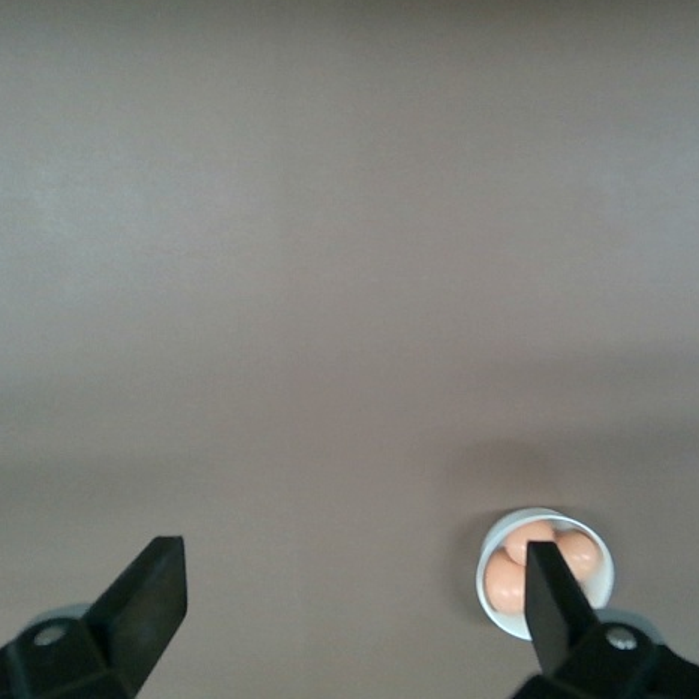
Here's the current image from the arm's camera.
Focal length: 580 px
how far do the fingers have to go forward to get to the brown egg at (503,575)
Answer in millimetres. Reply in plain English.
The fingertips would draw level with the brown egg at (503,575) after a forward move of 324 millimetres.

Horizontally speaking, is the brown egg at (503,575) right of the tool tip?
yes

